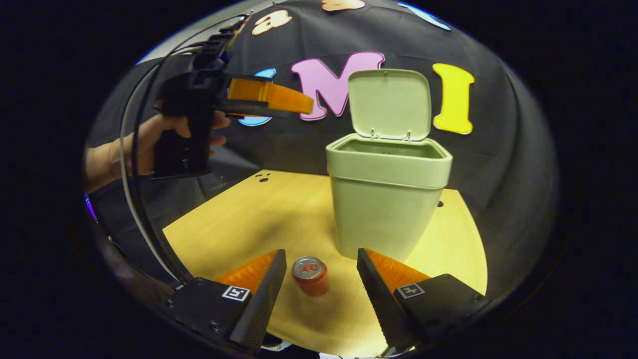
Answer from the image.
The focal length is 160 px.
### Check: pixel x=298, y=135 nearer than 0.3 metres to camera? (Y/N)
N

### Check: pixel x=221, y=163 nearer than 2 metres to camera? (Y/N)
Y

### Check: pixel x=287, y=192 nearer than 0.9 metres to camera? (Y/N)
Y

### Check: pixel x=299, y=87 nearer than 0.8 metres to camera? (Y/N)
Y

### Check: pixel x=448, y=203 nearer than 0.3 metres to camera? (Y/N)
N

### Check: pixel x=298, y=191 nearer than 2 metres to camera? (Y/N)
Y

### How far is it from pixel x=298, y=191 over to pixel x=299, y=87? Use a full sentence.
The real-world distance between pixel x=298, y=191 and pixel x=299, y=87 is approximately 0.486 metres.

